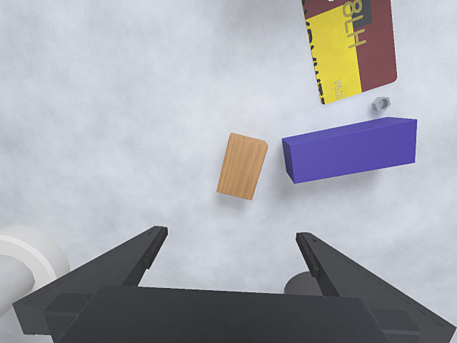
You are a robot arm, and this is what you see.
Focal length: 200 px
How far sideways must you move the gripper to be aligned with the surface at [330, 91] in centimeters? 7.3 cm to the right
L/R offset to the block @ [241, 166] from the tips in centimeters? 0.6 cm to the right
What's the left-right separation from the fingertips to the block @ [350, 148] in centimeters? 7.9 cm to the right
